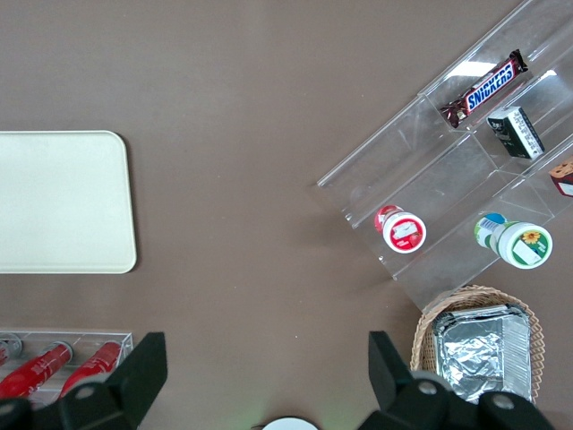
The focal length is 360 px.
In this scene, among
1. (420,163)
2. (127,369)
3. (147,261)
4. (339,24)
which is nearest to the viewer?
(127,369)

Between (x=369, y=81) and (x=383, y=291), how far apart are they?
366 millimetres

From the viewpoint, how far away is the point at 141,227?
640 millimetres

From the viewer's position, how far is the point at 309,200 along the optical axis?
0.621 m

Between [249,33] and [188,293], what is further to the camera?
[188,293]

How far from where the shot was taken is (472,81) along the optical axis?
0.564 meters

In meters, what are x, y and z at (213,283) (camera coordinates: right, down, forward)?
(-0.146, 0.132, 0.659)

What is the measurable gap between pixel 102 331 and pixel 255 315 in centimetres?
30.1

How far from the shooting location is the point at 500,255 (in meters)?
0.407

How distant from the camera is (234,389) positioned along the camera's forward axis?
27.73 inches

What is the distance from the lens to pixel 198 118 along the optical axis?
1.965ft

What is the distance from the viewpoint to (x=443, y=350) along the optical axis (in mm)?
572

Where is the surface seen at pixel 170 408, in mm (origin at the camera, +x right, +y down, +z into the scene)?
(-244, 393, 719)

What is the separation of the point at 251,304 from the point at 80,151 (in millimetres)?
402

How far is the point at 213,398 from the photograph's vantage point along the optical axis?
71.1 cm

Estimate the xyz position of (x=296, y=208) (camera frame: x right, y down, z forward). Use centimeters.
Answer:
(0.8, -0.7, 62.4)

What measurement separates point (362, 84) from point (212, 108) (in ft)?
0.819

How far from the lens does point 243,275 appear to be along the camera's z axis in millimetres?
653

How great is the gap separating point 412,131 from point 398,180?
83mm

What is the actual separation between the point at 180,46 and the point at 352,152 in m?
0.328

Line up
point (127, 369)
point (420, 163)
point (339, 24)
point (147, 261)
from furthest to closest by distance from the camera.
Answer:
point (147, 261) > point (420, 163) > point (339, 24) > point (127, 369)

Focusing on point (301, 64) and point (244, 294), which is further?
point (244, 294)
